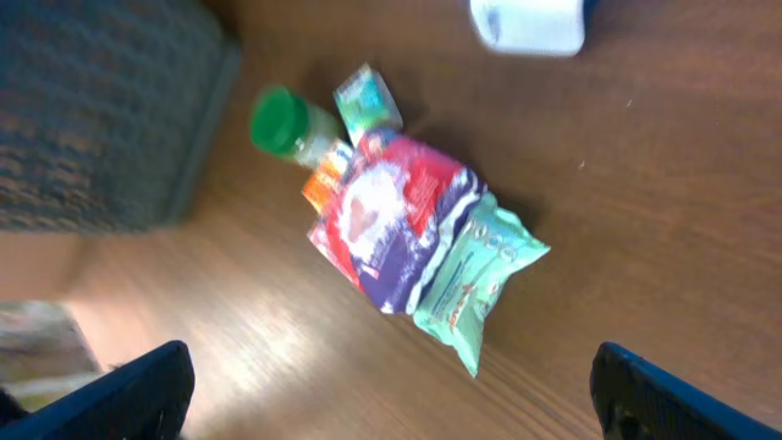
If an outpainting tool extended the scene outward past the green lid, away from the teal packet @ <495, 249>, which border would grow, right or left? Left.
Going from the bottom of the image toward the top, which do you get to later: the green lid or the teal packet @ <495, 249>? The green lid.
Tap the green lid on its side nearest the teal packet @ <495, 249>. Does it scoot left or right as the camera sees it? Left.
